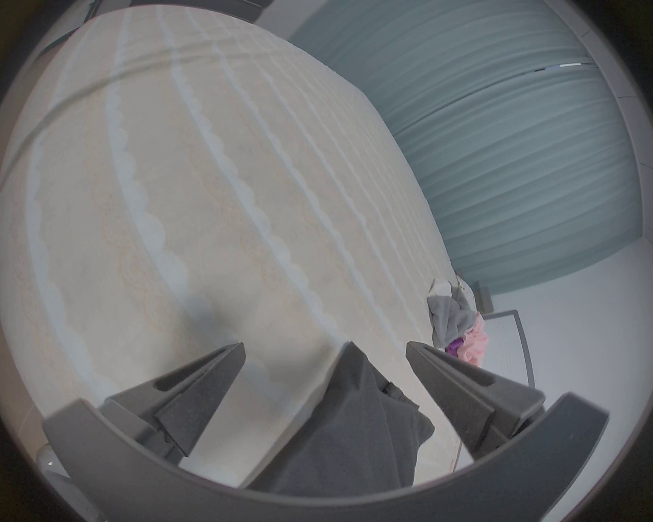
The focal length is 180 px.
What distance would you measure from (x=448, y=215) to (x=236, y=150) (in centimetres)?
158.7

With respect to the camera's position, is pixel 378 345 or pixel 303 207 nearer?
pixel 303 207

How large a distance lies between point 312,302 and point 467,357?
0.569 meters

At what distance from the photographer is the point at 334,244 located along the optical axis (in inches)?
7.85

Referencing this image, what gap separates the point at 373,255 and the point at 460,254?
156.8 centimetres

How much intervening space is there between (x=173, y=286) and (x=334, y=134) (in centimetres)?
34.5

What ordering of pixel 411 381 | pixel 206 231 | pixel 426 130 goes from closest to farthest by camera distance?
pixel 206 231 → pixel 411 381 → pixel 426 130

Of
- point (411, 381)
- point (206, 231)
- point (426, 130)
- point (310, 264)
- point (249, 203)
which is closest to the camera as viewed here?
point (206, 231)

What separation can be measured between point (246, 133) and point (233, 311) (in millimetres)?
172

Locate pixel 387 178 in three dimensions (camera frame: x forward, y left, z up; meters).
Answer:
(0.446, -0.169, 0.230)

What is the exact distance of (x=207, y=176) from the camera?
0.113 meters

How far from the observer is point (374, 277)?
24.2 centimetres

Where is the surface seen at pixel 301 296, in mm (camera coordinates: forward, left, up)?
(150, 21, -31)

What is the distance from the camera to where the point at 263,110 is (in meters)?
0.173

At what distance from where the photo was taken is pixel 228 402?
0.275 feet

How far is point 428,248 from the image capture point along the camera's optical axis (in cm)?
56.7

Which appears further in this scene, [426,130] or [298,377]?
[426,130]

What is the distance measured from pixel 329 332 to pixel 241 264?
9.9 cm

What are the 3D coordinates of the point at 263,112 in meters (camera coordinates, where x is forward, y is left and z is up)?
(0.172, 0.079, 0.187)

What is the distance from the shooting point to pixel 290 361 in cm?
12.5

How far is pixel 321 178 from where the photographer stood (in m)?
0.216

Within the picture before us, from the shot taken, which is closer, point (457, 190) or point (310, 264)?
point (310, 264)

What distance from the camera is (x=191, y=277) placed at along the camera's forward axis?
0.093 metres
